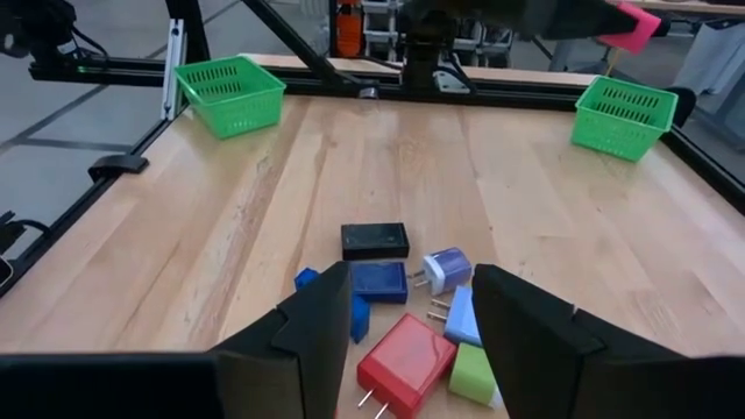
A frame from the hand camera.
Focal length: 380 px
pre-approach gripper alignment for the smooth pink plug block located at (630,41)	right: 22.8 centimetres / up: 8.3 centimetres
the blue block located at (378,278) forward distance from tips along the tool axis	17.9 centimetres
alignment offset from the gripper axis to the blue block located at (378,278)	left: 0.8 centimetres / down: 10.6 centimetres
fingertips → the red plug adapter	16.1 centimetres
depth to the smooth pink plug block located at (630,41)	34.9 centimetres
